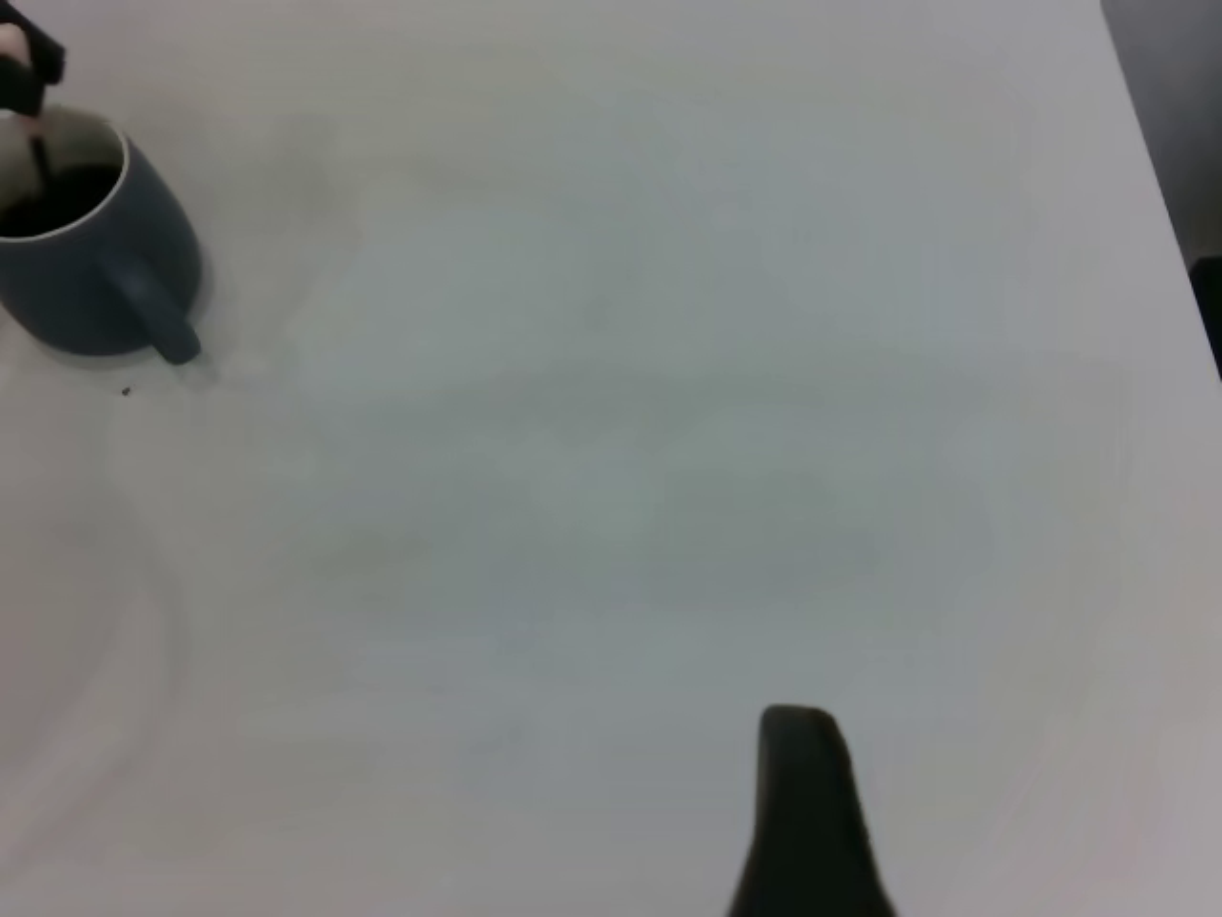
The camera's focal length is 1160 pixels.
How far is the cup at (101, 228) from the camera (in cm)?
52.9
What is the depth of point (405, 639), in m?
0.49
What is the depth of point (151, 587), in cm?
50.5
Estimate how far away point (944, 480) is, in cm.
53.2
